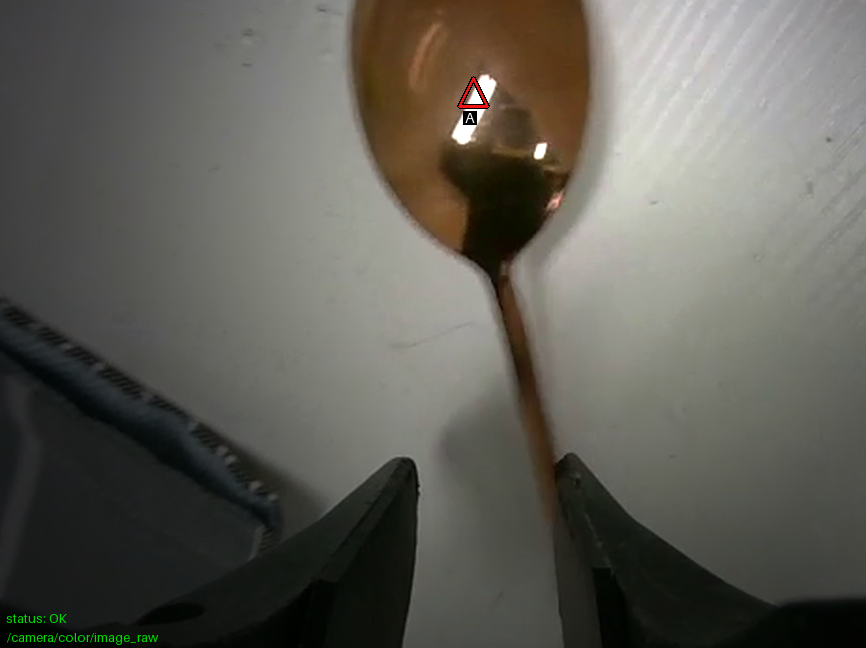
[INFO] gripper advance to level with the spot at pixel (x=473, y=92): 3.1 centimeters
